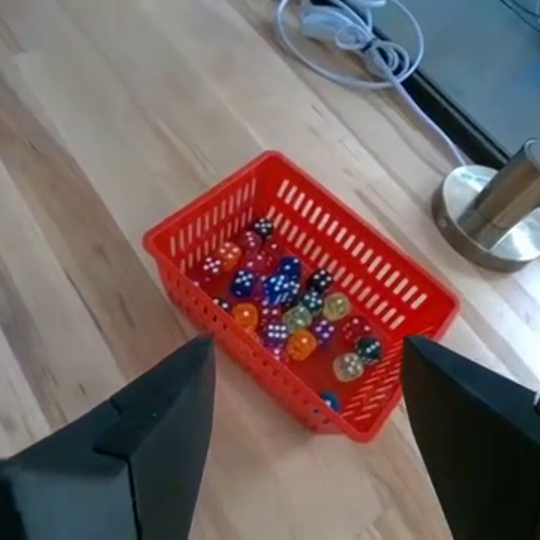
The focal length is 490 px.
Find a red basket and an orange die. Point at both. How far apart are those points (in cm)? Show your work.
Red basket: at (407, 306), depth: about 30.5 cm
Orange die: at (300, 345), depth: about 29.3 cm
Difference across the image: about 7.1 cm
Depth difference = 30.5 - 29.3 = 1.2 cm
Total distance = sqrt(difference across the image^2 + depth difference^2) = sqrt(7.1^2 + 1.2^2) = 7.2 cm
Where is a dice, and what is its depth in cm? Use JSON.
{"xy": [321, 278], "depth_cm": 31.7}
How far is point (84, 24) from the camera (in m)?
0.42
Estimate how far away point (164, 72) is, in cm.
41.1
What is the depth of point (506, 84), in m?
2.22
